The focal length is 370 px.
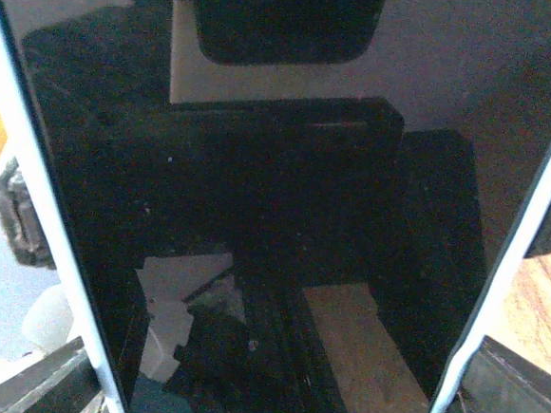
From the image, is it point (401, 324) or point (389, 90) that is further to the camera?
point (401, 324)

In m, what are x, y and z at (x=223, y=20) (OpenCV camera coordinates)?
(-0.006, -0.022, 0.044)

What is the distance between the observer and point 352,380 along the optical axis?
0.080m

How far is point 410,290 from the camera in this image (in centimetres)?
6.8

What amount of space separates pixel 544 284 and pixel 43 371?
390 millimetres

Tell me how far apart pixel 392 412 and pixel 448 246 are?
0.045 meters

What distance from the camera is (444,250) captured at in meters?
0.064

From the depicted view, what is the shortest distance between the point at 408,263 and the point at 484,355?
0.025 metres

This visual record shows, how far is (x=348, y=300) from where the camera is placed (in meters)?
0.070

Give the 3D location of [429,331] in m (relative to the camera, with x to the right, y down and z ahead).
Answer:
(0.030, 0.025, 0.072)

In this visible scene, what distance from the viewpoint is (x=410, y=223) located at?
0.203 ft

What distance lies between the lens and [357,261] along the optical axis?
0.066m

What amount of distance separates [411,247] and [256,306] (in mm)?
30

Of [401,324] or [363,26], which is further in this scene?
[401,324]

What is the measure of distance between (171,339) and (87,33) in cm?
5.4

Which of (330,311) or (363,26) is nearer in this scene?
(363,26)

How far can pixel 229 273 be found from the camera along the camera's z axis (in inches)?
2.59

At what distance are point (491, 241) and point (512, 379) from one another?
0.077ft

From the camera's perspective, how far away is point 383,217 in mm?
61

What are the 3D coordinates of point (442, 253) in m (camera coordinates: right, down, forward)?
(0.029, 0.008, 0.064)

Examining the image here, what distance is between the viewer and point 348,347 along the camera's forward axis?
0.248 ft
